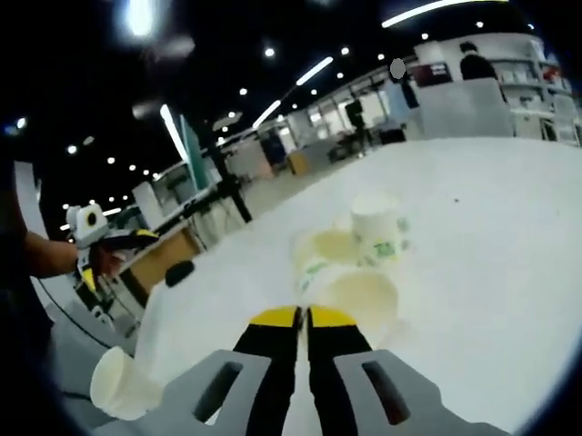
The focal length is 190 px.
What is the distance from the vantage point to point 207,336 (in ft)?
0.660

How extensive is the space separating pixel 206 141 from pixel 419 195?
0.666 meters

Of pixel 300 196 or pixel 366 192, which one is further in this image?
pixel 300 196

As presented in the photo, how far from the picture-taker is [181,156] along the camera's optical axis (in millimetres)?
5427

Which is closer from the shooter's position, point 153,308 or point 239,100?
point 153,308

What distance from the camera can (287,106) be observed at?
5.120 m

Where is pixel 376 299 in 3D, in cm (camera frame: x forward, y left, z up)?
(11.9, -5.3, -5.5)

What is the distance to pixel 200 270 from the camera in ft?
1.352

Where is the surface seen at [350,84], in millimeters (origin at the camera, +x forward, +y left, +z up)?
(4392, -1430, 3940)

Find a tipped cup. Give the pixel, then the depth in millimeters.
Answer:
(359, 295), 119 millimeters

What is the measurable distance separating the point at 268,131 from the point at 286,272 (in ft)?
19.239

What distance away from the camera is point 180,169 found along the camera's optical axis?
17.712 feet

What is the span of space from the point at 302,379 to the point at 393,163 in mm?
635

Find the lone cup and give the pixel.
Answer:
(123,386)

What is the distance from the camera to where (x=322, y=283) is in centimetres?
12.2

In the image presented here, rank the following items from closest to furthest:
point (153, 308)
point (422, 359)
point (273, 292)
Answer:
point (422, 359) → point (273, 292) → point (153, 308)

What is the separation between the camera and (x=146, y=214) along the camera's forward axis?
4.863m

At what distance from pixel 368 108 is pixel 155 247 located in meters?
5.728

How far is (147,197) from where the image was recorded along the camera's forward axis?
499.1 centimetres
